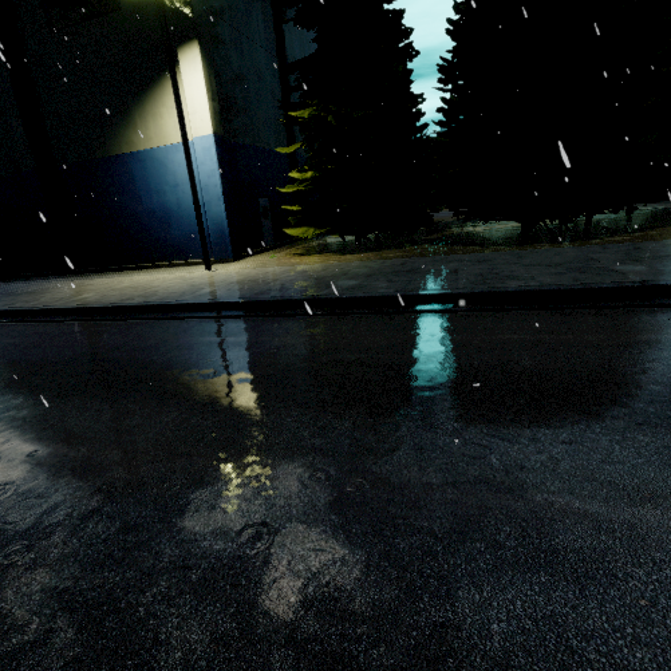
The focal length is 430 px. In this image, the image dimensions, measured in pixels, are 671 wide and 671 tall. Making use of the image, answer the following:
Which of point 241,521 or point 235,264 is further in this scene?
point 235,264

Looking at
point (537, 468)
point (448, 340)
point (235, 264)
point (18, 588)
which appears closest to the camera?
point (18, 588)

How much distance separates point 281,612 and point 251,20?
26.9 meters

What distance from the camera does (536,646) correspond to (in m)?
2.05

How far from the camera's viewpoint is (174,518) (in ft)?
10.1

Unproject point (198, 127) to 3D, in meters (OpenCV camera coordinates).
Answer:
(-5.70, -8.53, 17.79)

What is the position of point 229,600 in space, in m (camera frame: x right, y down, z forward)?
(-0.62, 1.54, 2.36)

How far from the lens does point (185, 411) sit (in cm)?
485

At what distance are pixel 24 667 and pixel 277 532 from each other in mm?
1532

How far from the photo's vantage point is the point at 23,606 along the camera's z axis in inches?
93.7

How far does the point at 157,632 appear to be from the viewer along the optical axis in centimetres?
218

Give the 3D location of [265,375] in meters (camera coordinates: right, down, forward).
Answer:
(-0.96, 0.56, 5.75)

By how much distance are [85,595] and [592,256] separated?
1157 cm

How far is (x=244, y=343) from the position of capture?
7.30 metres

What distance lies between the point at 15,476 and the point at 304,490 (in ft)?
9.31

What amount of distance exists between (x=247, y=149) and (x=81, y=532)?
21787mm

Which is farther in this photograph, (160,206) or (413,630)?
(160,206)

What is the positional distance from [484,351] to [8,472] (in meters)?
5.67

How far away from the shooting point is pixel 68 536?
2.94m

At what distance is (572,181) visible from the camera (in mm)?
15114

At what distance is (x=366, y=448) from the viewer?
12.6 ft

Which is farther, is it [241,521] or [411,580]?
[241,521]

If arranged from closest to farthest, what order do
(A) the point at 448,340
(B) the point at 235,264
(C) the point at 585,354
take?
(C) the point at 585,354
(A) the point at 448,340
(B) the point at 235,264
